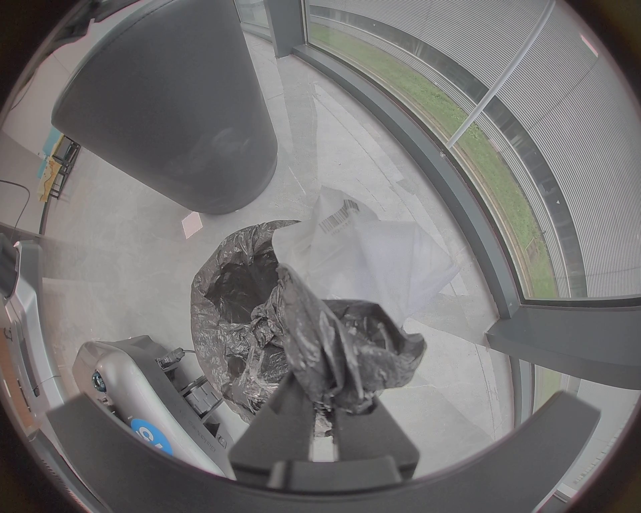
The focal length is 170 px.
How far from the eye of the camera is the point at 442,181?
0.369m

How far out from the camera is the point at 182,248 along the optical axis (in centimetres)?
42.4

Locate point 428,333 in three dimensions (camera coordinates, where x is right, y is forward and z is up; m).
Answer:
(0.278, 0.374, -0.192)

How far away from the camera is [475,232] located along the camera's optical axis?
0.346 metres

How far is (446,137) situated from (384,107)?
0.661 ft

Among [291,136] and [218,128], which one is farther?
[291,136]

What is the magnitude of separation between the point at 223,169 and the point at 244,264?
21.0 cm

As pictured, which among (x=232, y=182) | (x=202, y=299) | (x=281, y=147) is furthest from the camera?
(x=281, y=147)

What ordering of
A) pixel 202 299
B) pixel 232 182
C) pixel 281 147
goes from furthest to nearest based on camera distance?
pixel 281 147
pixel 232 182
pixel 202 299

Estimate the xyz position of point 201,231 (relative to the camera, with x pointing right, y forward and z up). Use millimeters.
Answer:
(-333, 427, 74)

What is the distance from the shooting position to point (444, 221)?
39.3 centimetres

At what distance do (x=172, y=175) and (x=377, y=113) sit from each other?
0.563 m

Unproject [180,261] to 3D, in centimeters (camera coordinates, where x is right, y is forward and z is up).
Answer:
(-40.5, 42.0, -0.8)

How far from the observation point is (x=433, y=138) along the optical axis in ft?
1.226

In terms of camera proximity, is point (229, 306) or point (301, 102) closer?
point (229, 306)

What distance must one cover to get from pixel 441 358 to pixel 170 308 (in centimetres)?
78.0

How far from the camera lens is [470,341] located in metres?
0.359

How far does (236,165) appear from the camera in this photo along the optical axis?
0.283 m

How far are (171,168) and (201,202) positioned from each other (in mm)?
132

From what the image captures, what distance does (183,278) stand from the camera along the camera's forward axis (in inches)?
16.28

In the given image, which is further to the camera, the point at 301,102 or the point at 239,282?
the point at 301,102

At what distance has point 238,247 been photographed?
0.171 m

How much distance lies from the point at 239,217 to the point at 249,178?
0.121 m
